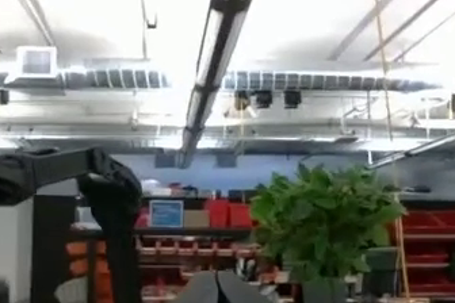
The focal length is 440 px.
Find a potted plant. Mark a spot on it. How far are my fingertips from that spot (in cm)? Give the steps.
Where the fingertips would meet: at (211, 287), depth ≈ 10.9 cm
Potted plant: at (324, 213), depth ≈ 62.6 cm
Forward = object depth − fingertip depth = 62.6 − 10.9 = 51.7 cm
Right of the fingertips ≈ 21.2 cm
Down from the fingertips ≈ -1.8 cm
Total distance = √(forward² + right² + down²) = √(51.7² + 21.2² + (-1.8)²) = 55.9 cm
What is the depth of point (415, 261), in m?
4.375
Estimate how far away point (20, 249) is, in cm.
462.4
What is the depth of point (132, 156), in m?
5.353
